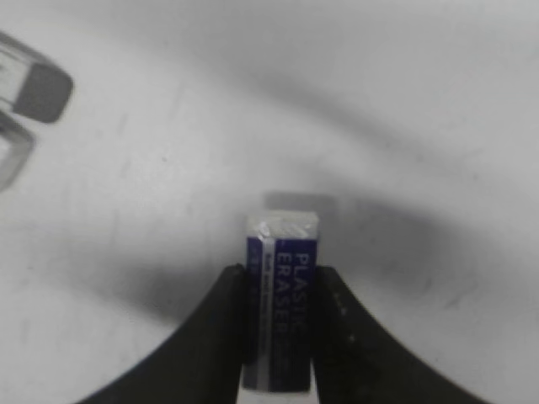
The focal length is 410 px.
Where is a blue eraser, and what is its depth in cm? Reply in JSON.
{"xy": [281, 236], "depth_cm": 10.8}
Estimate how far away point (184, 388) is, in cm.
6.4
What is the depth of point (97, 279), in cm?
14.1
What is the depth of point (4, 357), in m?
0.145
